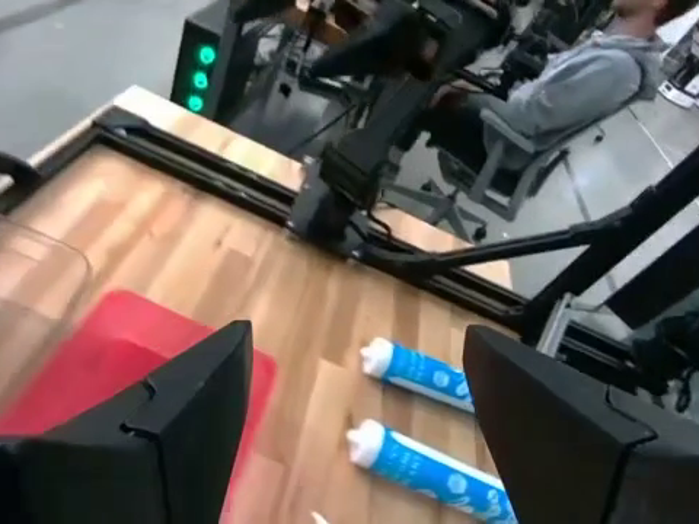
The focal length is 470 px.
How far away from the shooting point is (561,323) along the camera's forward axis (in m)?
0.729

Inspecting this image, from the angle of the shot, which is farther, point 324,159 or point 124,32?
point 124,32

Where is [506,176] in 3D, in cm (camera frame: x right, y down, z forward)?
(55.6, -30.4, 170.9)

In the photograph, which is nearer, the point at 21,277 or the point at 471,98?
the point at 21,277

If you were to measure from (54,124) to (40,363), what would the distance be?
1.735 m

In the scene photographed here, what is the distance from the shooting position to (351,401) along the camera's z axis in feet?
1.856

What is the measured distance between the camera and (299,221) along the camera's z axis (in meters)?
0.713

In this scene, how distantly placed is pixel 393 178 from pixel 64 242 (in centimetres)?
44.1

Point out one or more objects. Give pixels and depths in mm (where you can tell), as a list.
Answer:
- grey hooded sweatshirt (571, 79)
- grey office chair (498, 162): 1701 mm

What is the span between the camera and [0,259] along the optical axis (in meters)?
0.491

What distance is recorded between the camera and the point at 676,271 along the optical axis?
2.379 m

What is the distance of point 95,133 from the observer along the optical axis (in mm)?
669

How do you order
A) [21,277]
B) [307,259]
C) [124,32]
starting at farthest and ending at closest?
[124,32]
[307,259]
[21,277]

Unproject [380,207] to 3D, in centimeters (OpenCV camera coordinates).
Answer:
(5.5, -9.8, 85.5)

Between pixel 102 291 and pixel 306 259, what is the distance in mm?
284

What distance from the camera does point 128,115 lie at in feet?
2.360

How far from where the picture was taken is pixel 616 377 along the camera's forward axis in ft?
2.679

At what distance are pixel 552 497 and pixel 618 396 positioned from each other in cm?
1.9
